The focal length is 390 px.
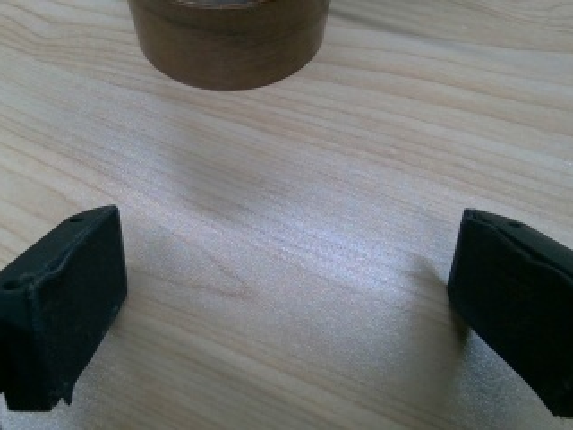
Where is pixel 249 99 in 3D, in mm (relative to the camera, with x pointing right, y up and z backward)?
(-12, 38, -128)

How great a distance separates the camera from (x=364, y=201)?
4.47 inches

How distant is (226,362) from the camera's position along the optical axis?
9.1cm

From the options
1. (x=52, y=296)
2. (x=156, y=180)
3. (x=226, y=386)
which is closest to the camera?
(x=52, y=296)

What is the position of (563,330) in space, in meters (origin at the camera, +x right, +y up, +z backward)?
(0.043, -0.018, -0.065)

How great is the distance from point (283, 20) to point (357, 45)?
39 mm

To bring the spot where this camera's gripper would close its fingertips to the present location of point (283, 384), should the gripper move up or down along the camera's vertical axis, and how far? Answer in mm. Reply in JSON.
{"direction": "down", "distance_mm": 33}

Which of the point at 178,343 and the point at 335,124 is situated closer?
the point at 178,343

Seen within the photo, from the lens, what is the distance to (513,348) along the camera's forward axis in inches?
2.96

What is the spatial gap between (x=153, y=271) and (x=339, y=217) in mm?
53

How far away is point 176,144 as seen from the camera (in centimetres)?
11.8

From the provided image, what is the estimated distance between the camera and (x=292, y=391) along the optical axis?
9.0 centimetres

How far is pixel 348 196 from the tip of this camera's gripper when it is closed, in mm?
22

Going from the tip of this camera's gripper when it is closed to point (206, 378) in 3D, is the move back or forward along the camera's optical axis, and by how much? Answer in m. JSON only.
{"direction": "back", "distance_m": 0.024}

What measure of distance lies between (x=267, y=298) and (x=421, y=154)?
65 millimetres

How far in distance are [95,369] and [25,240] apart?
41 mm

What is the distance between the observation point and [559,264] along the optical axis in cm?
6.7

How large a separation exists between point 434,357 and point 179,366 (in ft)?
0.198

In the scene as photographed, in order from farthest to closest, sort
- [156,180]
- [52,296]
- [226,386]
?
[156,180] > [226,386] > [52,296]

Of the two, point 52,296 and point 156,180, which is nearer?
point 52,296

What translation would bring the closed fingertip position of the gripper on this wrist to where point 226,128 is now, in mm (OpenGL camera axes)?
(-18, 34, -9)

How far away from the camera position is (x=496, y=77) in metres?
0.140

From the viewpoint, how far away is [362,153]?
0.121 m

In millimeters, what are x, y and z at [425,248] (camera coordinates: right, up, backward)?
(37, -9, -109)

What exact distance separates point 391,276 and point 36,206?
100 millimetres

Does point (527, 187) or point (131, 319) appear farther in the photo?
point (527, 187)

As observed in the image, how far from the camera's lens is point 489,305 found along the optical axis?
0.080 meters
